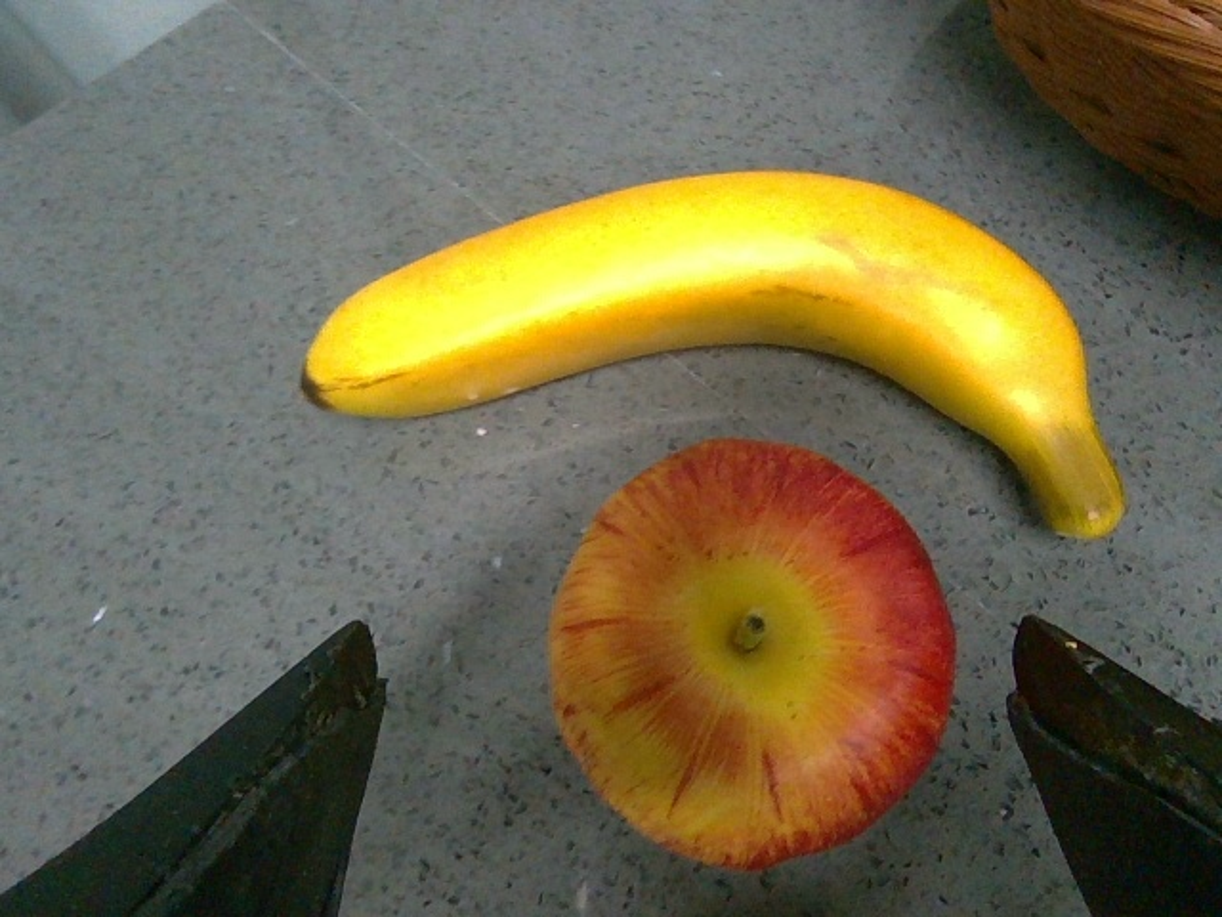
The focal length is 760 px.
Question: If the camera focused exactly on the apple at pixel (753,631), would the banana at pixel (850,268) be blurred because it lies in front of the focus or behind the focus?
Answer: behind the focus

Question: If you pan a magnifier upward starting at the photo's bottom edge, which of the banana at pixel (850,268) or the apple at pixel (753,631) does it pass over first?
Answer: the apple

